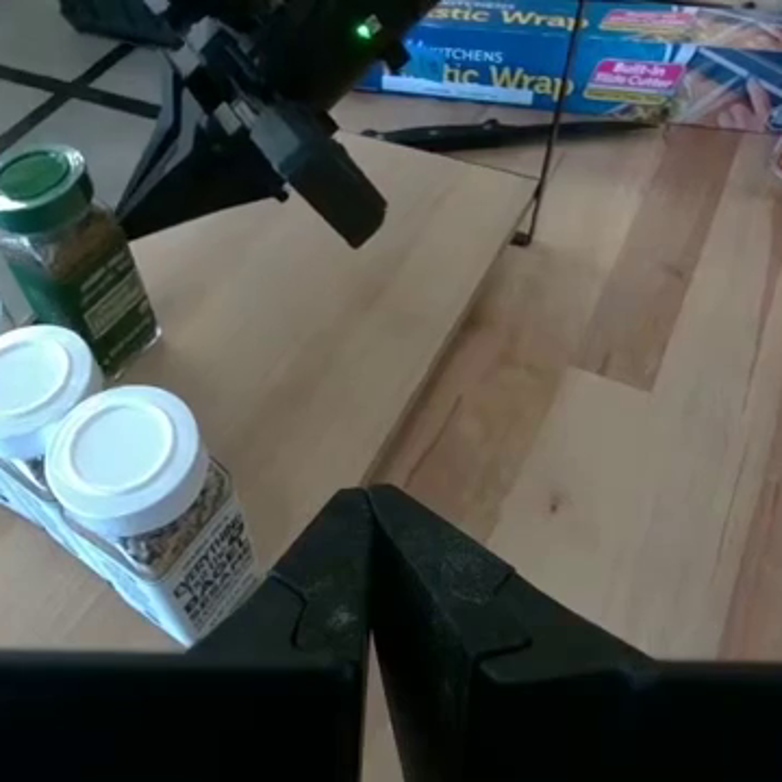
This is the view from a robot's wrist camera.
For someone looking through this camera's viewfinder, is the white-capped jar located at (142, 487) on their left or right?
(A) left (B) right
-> (A) left
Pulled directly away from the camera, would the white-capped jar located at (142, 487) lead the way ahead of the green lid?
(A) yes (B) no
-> (B) no
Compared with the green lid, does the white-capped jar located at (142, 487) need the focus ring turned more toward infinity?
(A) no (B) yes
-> (A) no
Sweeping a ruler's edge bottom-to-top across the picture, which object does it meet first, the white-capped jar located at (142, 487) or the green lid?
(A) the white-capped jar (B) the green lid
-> (A) the white-capped jar
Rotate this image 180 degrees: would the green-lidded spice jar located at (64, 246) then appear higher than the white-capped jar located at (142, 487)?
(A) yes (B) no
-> (B) no
